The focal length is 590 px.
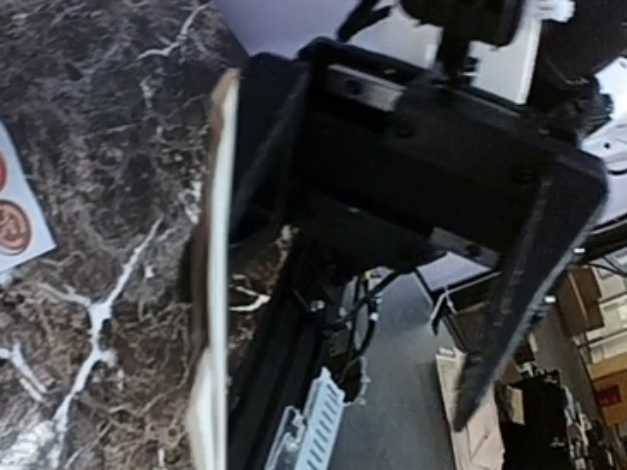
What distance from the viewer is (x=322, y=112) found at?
7.93 inches

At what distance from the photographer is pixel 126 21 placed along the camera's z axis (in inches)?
18.36

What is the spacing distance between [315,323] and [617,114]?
0.32m

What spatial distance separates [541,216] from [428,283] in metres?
0.73

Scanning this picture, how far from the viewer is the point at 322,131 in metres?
0.20

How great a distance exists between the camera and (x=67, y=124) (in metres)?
0.36

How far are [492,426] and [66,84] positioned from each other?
0.82 m

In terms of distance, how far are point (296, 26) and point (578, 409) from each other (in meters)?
3.70

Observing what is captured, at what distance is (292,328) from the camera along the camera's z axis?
1.663ft

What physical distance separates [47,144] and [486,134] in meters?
0.28

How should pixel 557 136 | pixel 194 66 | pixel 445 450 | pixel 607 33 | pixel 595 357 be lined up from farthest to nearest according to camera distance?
pixel 595 357, pixel 445 450, pixel 194 66, pixel 607 33, pixel 557 136

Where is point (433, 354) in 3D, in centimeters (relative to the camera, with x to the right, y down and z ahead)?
(16.7, 16.1, 79.0)

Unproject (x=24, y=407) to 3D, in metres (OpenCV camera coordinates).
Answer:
(-0.141, 0.088, 0.261)

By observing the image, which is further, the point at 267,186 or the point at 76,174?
the point at 76,174

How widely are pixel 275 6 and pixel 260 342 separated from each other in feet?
1.43

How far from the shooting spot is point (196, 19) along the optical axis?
577 mm

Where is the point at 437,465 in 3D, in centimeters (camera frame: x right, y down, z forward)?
(15.7, 27.6, 67.1)

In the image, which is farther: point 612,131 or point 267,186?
point 612,131

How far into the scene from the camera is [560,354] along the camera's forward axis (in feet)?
14.22

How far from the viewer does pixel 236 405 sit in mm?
403

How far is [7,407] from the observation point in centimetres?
25.2

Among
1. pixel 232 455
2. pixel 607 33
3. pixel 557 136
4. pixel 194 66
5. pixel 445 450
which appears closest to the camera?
pixel 557 136
